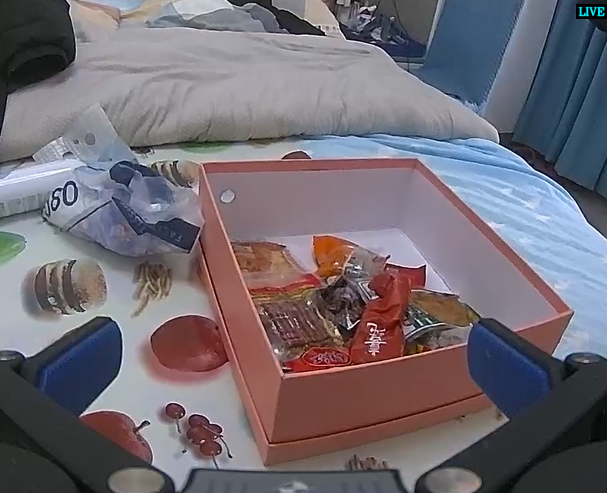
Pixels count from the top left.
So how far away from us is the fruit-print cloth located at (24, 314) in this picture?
Approx. 52.3 cm.

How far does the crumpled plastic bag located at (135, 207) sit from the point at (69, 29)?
Approx. 45.3 cm.

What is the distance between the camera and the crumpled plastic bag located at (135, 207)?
Approx. 59.4 cm.

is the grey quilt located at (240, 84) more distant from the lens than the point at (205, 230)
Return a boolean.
True

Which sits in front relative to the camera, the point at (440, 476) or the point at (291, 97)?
The point at (440, 476).

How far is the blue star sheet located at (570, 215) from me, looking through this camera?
Approx. 93.9 cm.

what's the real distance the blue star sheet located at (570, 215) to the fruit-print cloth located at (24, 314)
Approx. 92.0 cm.

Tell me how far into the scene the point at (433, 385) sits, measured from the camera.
Approx. 44.0 cm.

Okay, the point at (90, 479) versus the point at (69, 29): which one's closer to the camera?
The point at (90, 479).

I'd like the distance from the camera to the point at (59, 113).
Approx. 76.4 cm.

